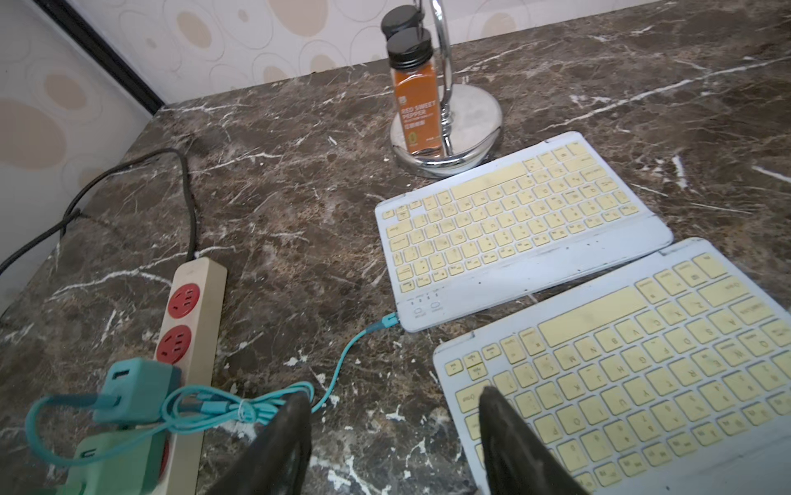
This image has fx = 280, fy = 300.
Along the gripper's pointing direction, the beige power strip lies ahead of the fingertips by 15.7 cm.
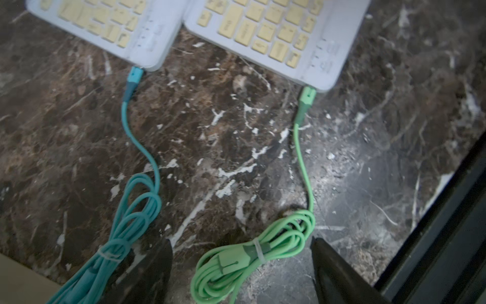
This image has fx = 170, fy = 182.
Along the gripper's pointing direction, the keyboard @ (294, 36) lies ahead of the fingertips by 11.6 cm.
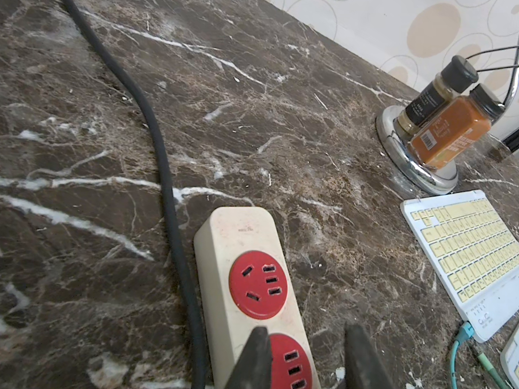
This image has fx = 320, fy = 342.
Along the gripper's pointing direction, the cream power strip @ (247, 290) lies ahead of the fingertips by 6.6 cm.
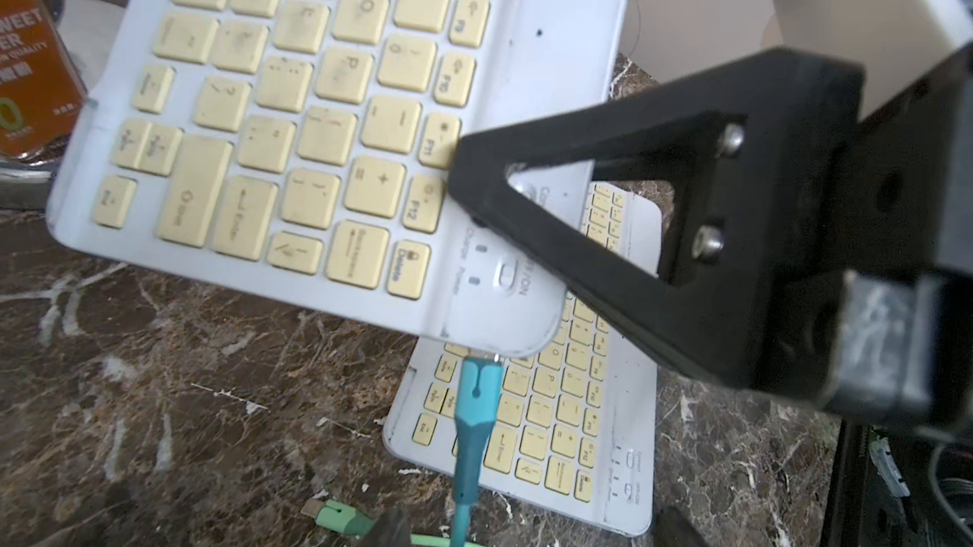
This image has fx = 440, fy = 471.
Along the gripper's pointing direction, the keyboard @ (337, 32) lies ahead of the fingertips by 7.5 cm.
